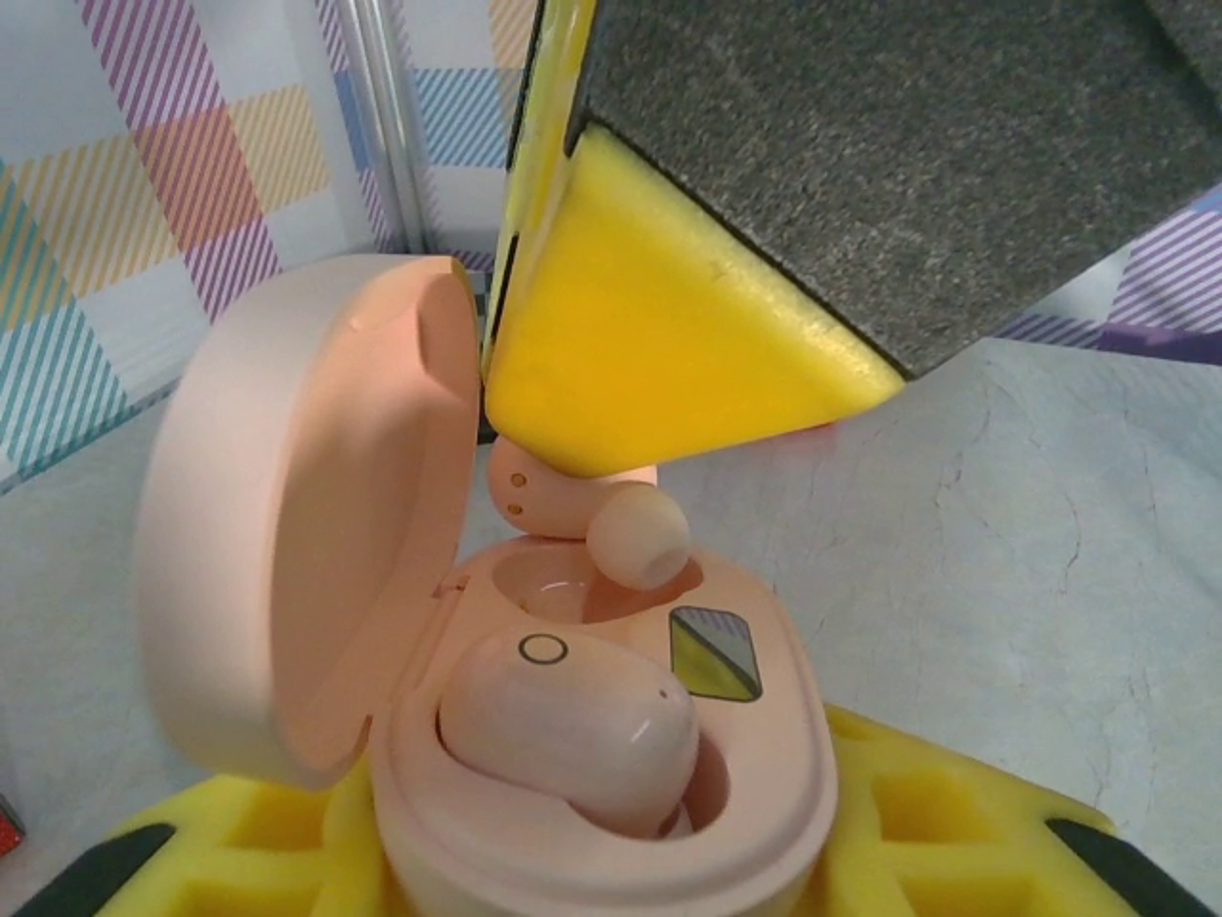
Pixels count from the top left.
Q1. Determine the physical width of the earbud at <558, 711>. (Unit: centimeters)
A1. 1.3 cm

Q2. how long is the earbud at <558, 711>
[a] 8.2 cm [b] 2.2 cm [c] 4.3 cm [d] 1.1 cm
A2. [b] 2.2 cm

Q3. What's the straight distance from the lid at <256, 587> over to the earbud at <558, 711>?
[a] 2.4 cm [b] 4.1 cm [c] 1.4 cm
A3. [a] 2.4 cm

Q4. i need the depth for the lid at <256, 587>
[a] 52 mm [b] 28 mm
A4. [a] 52 mm

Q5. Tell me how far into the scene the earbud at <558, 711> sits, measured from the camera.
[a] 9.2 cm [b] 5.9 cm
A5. [b] 5.9 cm

